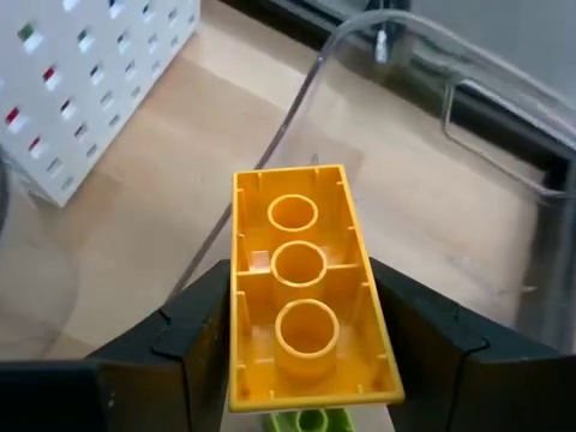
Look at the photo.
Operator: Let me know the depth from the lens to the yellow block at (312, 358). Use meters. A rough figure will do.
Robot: about 0.08 m
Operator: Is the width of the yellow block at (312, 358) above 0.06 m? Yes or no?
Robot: no
